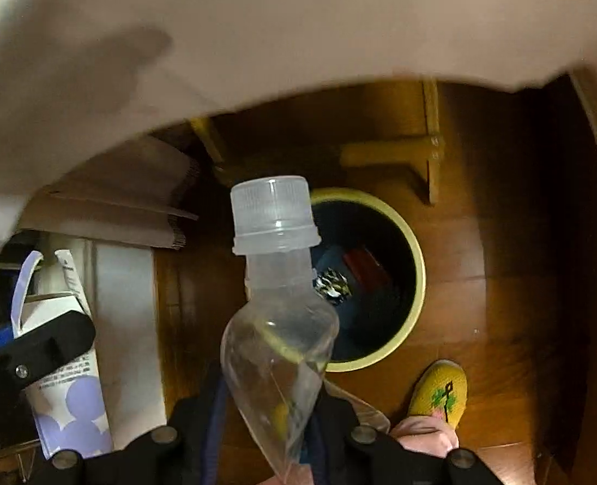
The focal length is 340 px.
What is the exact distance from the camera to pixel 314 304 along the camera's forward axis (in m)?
0.103

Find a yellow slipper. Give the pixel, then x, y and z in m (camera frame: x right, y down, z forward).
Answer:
(438, 394), at (0.264, 0.268, 0.530)

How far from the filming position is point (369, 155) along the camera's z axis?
544mm

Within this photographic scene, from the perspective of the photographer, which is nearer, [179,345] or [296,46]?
[296,46]

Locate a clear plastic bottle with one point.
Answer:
[277,340]

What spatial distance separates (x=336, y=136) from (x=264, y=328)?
26.94 inches

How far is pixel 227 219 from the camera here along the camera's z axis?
739 millimetres

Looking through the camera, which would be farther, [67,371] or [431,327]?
[431,327]

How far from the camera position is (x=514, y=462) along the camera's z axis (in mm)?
497

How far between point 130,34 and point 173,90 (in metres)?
0.051

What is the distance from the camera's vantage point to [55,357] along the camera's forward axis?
0.316 feet

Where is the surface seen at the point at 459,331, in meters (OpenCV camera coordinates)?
(0.322, 0.165, 0.588)

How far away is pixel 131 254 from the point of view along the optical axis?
0.660 metres

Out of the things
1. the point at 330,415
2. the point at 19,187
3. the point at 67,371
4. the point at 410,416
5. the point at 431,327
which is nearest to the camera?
the point at 330,415

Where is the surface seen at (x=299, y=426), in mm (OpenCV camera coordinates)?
(1, 51, 84)

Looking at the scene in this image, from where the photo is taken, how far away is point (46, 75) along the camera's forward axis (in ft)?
0.382

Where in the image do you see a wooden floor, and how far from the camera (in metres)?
[506,291], 0.570 metres

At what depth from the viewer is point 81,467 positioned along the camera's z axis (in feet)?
0.171

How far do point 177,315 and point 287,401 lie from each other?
0.741 m

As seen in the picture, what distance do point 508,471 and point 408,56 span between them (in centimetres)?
79.7
